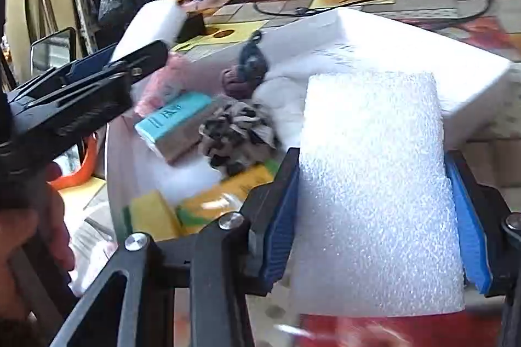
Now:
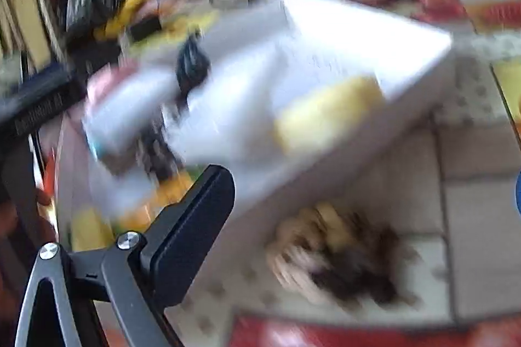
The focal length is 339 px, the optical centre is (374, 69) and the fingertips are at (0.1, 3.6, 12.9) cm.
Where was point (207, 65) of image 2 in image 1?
[266, 69]
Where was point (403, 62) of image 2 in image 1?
[462, 80]
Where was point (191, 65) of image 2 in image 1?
[252, 68]
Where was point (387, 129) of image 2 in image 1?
[446, 140]
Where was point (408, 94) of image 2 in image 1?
[465, 109]
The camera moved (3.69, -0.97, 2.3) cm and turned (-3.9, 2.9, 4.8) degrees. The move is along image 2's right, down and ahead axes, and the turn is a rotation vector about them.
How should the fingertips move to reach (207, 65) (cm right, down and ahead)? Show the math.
In image 1: (266, 69)
Lens distortion: too large to triangulate
Estimated depth ≈ 30.7 cm
Right of the camera ≈ -16.6 cm
Down from the camera ≈ -0.3 cm
Offset = (right, down, depth) - fingertips = (-16.6, -0.3, 30.7) - (0.1, 3.6, 12.9) = (-16.7, -3.9, 17.8) cm
Between the fingers? no
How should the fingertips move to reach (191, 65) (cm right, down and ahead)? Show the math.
In image 1: (252, 68)
Lens distortion: too large to triangulate
Estimated depth ≈ 28.5 cm
Right of the camera ≈ -17.3 cm
Down from the camera ≈ -0.3 cm
Offset = (right, down, depth) - fingertips = (-17.3, -0.3, 28.5) - (0.1, 3.6, 12.9) = (-17.4, -3.9, 15.6) cm
Between the fingers? no
